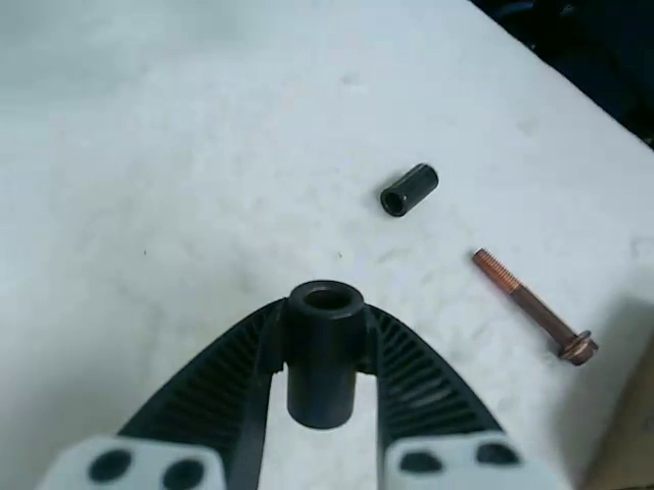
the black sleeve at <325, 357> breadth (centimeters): 2
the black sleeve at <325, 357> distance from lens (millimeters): 121
